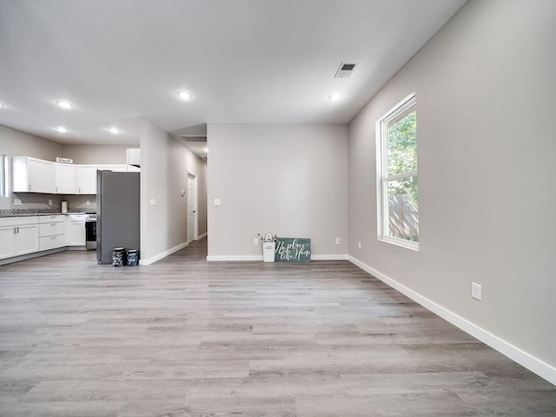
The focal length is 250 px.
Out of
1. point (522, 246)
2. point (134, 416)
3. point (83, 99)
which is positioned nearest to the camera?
point (134, 416)

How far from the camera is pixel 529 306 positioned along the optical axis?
1595mm

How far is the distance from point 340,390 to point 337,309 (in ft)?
3.64

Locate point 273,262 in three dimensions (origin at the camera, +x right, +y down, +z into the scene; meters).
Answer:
(-0.10, 0.98, 4.50)

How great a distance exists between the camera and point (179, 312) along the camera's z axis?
2.36 metres

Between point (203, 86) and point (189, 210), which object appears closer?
point (203, 86)

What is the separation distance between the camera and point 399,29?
2.27 m

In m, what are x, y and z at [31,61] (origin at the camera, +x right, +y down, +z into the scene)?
(-2.70, -1.61, 2.60)

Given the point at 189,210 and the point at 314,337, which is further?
the point at 189,210

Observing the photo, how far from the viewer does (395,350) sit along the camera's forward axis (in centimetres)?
178

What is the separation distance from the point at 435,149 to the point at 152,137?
4.44 metres

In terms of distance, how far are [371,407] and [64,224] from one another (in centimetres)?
696

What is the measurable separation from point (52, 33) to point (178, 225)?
164 inches

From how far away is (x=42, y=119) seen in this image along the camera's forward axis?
4389mm

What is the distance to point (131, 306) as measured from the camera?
8.19 ft

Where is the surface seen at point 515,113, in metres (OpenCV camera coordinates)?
(1.53, -0.61, 1.67)

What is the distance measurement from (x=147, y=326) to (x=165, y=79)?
2803mm

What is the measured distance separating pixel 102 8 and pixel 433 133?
120 inches

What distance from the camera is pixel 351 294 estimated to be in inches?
114

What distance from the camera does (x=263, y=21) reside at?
2123mm

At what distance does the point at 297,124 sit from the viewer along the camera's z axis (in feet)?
15.6

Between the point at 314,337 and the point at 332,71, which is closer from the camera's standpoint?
the point at 314,337

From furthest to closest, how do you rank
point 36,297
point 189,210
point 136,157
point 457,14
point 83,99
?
point 189,210 → point 136,157 → point 83,99 → point 36,297 → point 457,14
